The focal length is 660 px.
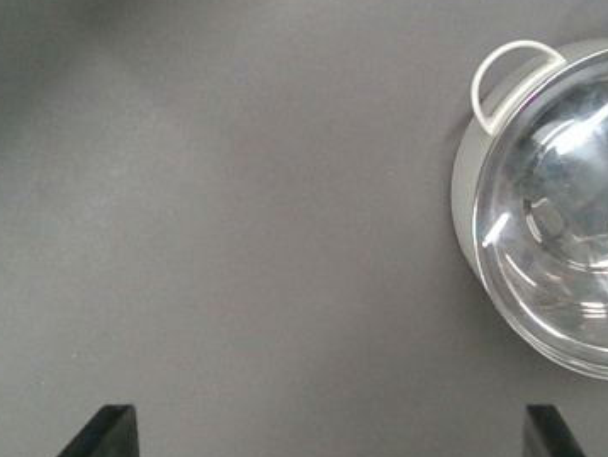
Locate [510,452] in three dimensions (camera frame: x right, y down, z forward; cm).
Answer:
(20.0, 21.6, 62.8)

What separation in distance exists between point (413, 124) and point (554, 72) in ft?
0.54

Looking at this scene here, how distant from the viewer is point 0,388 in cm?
66.6

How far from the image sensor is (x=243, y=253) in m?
0.61

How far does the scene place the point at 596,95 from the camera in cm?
49.7

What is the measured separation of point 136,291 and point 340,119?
24.7cm

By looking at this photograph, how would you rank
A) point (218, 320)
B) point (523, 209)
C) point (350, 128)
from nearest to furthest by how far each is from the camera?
point (523, 209) → point (350, 128) → point (218, 320)

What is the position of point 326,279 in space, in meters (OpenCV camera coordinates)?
(0.022, 0.046, 0.606)

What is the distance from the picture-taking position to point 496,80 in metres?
0.54

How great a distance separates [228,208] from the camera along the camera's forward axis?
59.9 centimetres

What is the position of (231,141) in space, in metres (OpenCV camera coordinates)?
(-0.062, -0.077, 0.584)

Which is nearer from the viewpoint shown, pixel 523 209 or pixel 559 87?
pixel 559 87

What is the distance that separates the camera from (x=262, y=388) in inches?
25.11

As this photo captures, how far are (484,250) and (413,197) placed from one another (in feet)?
0.43

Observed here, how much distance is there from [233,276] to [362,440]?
20.3 centimetres

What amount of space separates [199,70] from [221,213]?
0.417 feet

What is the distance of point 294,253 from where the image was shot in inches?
23.74

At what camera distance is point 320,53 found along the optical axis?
0.56m

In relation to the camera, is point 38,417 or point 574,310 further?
point 38,417

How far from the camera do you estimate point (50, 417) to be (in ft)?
2.19

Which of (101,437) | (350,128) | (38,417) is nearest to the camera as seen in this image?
(101,437)

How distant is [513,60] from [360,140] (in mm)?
147
